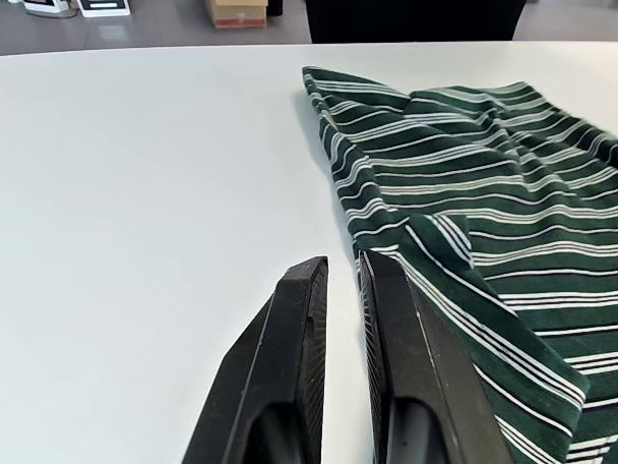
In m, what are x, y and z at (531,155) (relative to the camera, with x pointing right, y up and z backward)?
(0.207, 0.071, -0.286)

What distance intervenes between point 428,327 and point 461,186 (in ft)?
0.736

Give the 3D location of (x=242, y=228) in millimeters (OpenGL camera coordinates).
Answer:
(-47, 2, -221)

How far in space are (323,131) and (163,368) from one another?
0.713ft

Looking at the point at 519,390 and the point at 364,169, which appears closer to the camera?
the point at 519,390

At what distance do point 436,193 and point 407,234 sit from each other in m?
0.067

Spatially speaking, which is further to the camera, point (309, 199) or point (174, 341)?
point (309, 199)

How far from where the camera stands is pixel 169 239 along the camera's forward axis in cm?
21.0

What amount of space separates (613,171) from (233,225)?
1.120 ft

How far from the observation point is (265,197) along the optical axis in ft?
0.789

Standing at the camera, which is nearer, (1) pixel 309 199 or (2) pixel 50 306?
(2) pixel 50 306

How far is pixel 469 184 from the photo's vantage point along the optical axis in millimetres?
256

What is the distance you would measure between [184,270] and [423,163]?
212mm

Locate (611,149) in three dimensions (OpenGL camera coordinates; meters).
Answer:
(0.282, 0.077, -0.281)

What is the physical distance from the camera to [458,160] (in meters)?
0.273

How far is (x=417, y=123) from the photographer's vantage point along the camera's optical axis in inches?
11.55

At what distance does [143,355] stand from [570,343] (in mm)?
239

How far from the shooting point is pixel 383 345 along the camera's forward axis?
5.9cm

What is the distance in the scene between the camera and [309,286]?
0.074 metres

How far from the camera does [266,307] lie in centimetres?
6.9

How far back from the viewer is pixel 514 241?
217 millimetres
